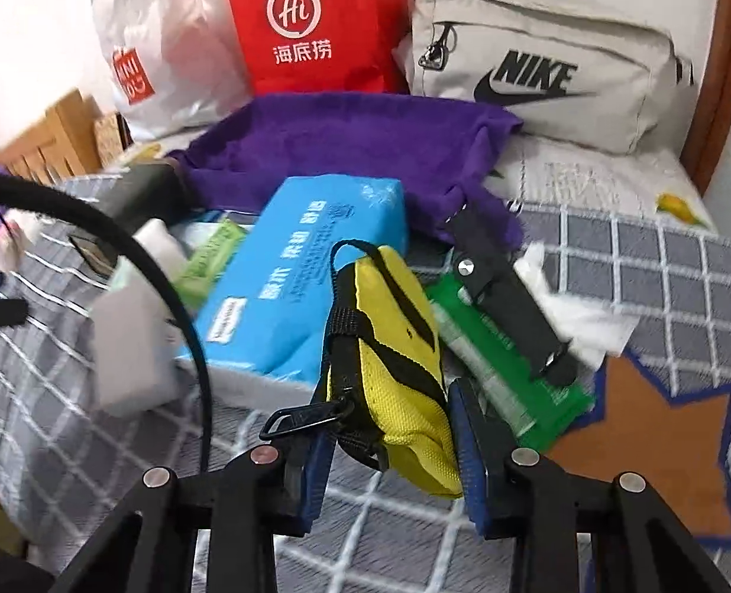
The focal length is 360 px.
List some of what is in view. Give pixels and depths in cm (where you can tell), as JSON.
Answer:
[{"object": "blue tissue pack", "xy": [306, 277], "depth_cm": 19.4}, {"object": "puffy yellow pouch", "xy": [394, 358]}]

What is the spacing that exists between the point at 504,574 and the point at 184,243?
1.175ft

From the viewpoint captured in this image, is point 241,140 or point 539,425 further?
point 241,140

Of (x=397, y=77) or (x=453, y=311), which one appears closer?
(x=453, y=311)

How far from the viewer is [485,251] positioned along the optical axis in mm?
231

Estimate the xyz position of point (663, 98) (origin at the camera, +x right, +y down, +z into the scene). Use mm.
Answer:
(366, -251, 289)

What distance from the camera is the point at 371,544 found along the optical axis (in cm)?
15.7

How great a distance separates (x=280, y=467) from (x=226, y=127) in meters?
0.46

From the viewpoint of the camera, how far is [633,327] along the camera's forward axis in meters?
0.19

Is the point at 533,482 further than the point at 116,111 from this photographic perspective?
No

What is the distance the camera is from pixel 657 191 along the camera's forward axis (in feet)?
0.97

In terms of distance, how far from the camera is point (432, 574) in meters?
0.14

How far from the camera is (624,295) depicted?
0.720 feet

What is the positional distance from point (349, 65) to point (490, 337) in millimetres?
391

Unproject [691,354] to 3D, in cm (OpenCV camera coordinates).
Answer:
(23.3, 4.3, 18.3)

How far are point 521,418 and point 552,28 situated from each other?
40.1 centimetres

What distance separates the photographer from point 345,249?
201mm

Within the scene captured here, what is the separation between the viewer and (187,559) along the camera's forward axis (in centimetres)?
5.7
